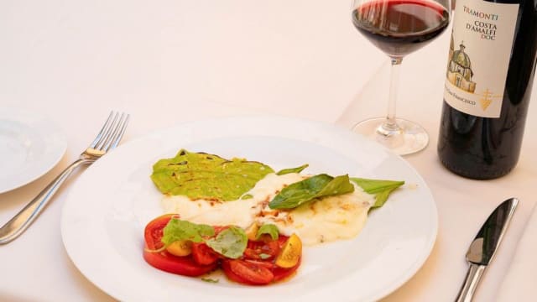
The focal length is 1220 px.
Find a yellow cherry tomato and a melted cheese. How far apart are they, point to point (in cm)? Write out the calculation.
Yellow cherry tomato: pixel (289, 252), depth ≈ 92.4 cm
Melted cheese: pixel (286, 221), depth ≈ 95.8 cm
Difference across the image ≈ 2.2 cm
Depth difference = 95.8 - 92.4 = 3.4 cm
Straight-line distance = sqrt(difference across the image^2 + depth difference^2) = sqrt(2.2^2 + 3.4^2) = 4.0 cm
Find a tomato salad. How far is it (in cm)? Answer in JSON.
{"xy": [221, 251], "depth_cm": 90.5}
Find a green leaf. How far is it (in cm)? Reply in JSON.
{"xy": [207, 176], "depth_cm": 103.9}
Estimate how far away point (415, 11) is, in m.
1.038
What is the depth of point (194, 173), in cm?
104.5
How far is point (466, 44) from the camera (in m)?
0.990
